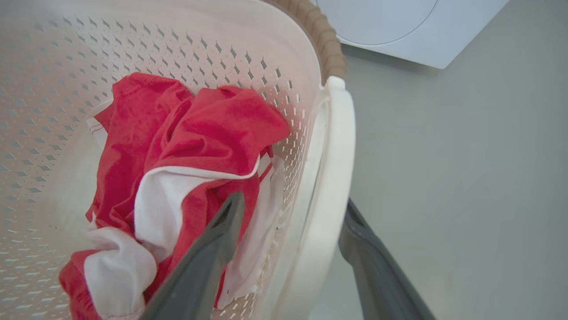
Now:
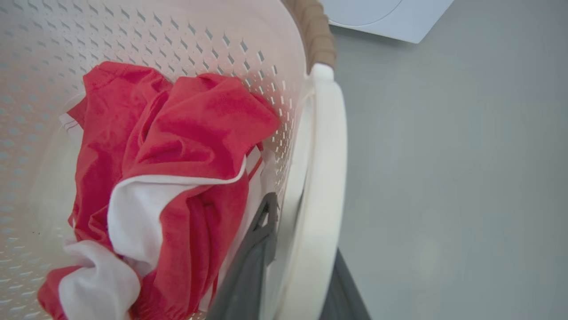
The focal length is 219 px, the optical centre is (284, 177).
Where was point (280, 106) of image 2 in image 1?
[292, 117]
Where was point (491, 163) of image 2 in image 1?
[482, 178]
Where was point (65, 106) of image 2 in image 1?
[93, 111]
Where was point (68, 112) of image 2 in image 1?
[95, 116]
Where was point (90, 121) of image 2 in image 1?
[115, 125]
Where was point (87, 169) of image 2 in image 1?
[110, 167]
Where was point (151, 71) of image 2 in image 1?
[175, 82]
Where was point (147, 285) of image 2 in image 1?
[162, 270]
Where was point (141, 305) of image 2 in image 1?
[155, 288]
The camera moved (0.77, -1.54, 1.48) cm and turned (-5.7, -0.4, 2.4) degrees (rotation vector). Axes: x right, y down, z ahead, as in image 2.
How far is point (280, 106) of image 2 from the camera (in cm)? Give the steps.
Same point in image 1: (292, 117)
Lens distortion: small
With the camera's turn undone = (292, 117) rotated by (5.7, 0.4, -2.4) degrees = (291, 92)
Shift in y = 92 - 106 = -14 px
Pixels from centre = 92 - 177 = -85 px
Depth = (focal length * move down - pixels from centre * move ahead) / shift = (219 * (-1.54) - (-85) * 1.48) / (-14) = (-337.26 - (-125.8)) / (-14) = -211.46 / (-14) = 15.1 cm
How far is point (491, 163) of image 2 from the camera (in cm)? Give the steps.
Same point in image 1: (482, 178)
Lens distortion: small
With the camera's turn undone = (482, 178) rotated by (5.7, 0.4, -2.4) degrees = (485, 148)
Shift in y = 148 - 163 = -15 px
Pixels from centre = 148 - 177 = -29 px
Depth = (focal length * move down - pixels from centre * move ahead) / shift = (219 * (-1.54) - (-29) * 1.48) / (-15) = (-337.26 - (-42.92)) / (-15) = -294.34 / (-15) = 19.6 cm
